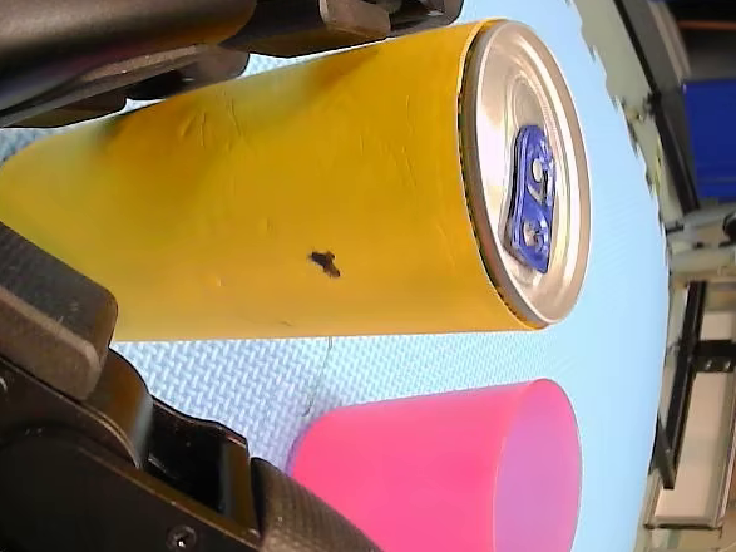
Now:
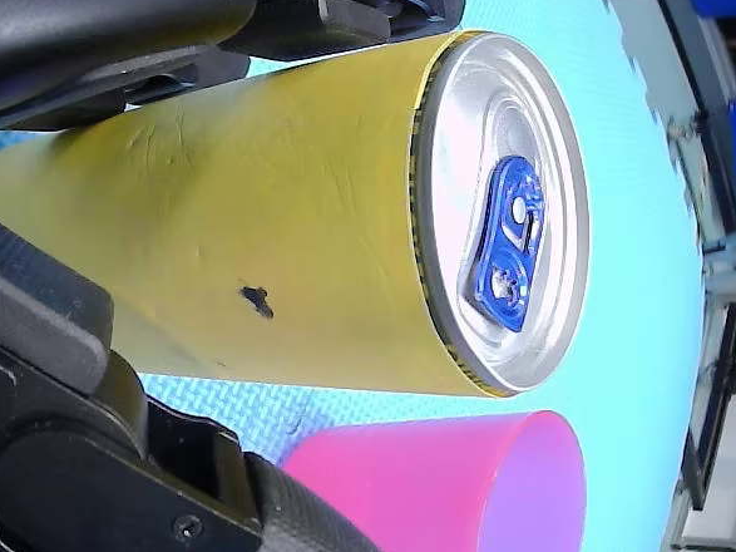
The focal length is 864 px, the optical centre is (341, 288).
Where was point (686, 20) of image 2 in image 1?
[636, 4]
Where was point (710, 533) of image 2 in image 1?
[682, 511]
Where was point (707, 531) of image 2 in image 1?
[680, 509]
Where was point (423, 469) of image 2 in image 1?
[431, 433]
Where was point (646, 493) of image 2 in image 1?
[622, 466]
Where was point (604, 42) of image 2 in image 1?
[564, 29]
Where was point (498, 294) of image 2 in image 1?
[527, 242]
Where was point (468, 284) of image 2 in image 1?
[505, 236]
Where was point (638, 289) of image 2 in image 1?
[605, 266]
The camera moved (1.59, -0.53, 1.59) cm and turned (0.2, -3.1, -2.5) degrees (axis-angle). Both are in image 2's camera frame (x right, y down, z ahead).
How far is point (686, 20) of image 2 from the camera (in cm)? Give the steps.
Match in image 1: (636, 4)
Lens distortion: too large to triangulate
Depth by eye ~ 246.7 cm
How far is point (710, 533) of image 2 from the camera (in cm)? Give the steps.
Match in image 1: (682, 511)
Lens distortion: too large to triangulate
Depth by eye ~ 251.2 cm
